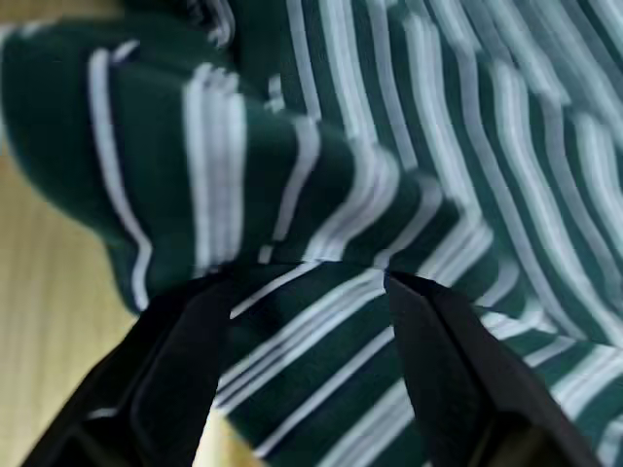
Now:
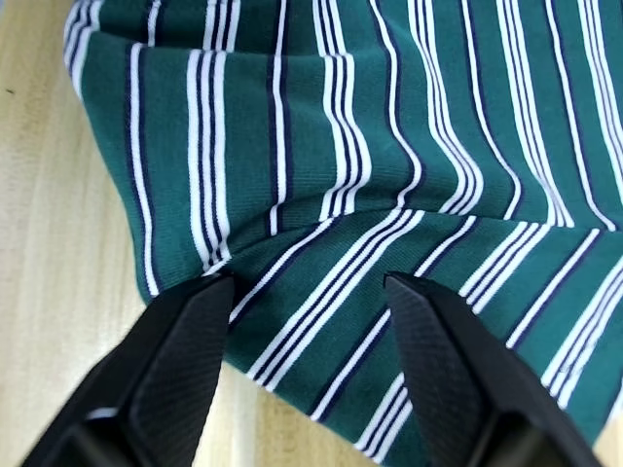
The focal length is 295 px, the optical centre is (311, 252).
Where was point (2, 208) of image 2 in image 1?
out of view
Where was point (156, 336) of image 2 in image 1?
on the gripper
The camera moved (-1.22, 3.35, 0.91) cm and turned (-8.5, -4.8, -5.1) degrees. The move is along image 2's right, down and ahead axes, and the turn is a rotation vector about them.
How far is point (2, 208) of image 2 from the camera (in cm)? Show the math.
In image 1: out of view, so can't triangulate
Estimated depth ≈ 9.9 cm
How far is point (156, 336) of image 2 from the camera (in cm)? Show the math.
In image 1: it moves with the camera, so can't triangulate
Estimated depth ≈ 6.2 cm
